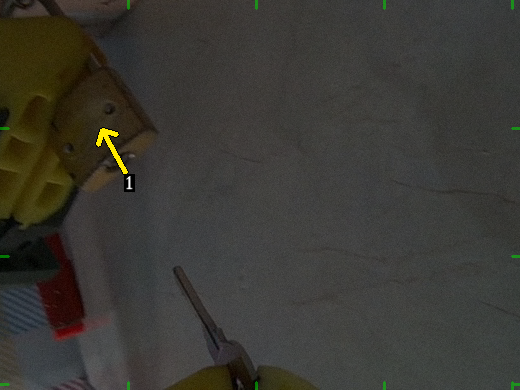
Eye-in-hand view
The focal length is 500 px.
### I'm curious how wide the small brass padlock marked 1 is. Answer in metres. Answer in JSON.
{"estimate_m": 0.029}

